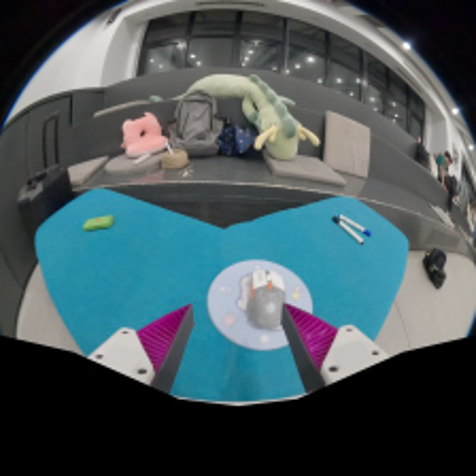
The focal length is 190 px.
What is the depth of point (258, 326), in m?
0.287
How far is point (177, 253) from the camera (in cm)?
41.4
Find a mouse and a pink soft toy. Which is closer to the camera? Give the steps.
Mouse: pixel (266, 294), depth ≈ 30.0 cm
Pink soft toy: pixel (143, 137), depth ≈ 98.3 cm
Comparison: 30.0 < 98.3
Answer: mouse
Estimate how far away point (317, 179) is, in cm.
89.7
